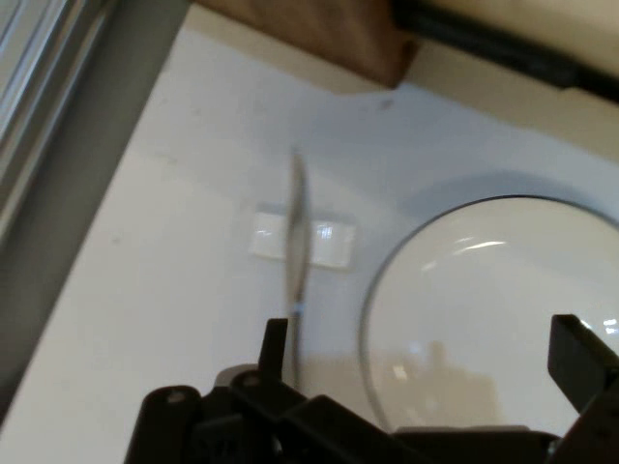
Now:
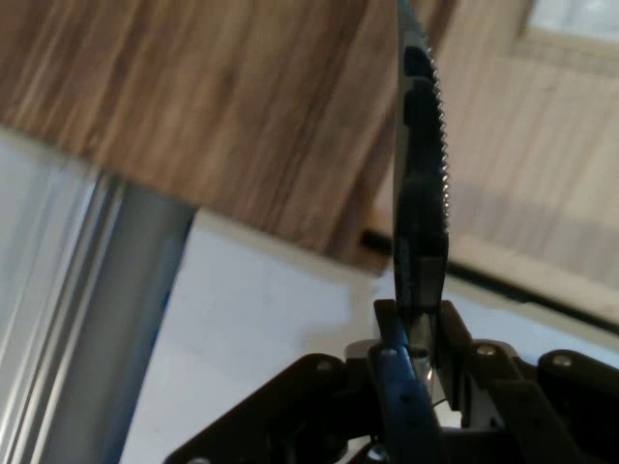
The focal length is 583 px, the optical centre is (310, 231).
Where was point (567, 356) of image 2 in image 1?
on the gripper
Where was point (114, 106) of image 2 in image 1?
out of view
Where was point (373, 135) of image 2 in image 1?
out of view
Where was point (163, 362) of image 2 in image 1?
[131, 170]
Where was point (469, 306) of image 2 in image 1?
[490, 123]
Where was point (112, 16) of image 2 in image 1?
out of view
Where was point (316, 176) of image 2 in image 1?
out of view
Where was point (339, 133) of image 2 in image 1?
out of view
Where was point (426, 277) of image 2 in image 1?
moved
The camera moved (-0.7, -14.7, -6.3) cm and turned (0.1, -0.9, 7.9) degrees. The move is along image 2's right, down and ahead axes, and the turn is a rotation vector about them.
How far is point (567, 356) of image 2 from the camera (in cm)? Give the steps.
Same point in image 1: it moves with the camera, so can't triangulate
Estimated depth ≈ 13.9 cm
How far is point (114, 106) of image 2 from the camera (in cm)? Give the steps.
Same point in image 1: out of view, so can't triangulate
Estimated depth ≈ 42.9 cm
